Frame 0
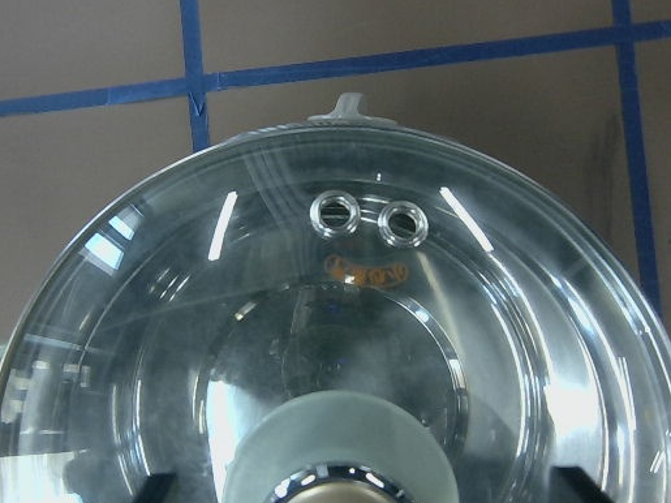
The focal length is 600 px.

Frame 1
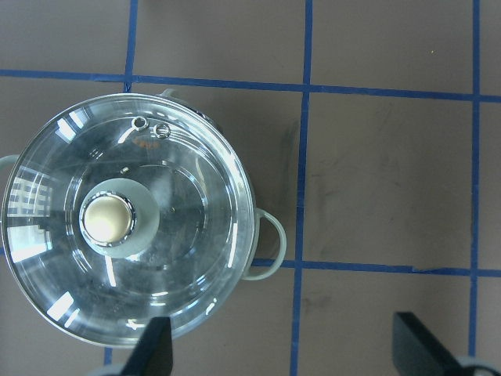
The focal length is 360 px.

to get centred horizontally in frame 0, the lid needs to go left.
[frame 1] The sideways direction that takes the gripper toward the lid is left.
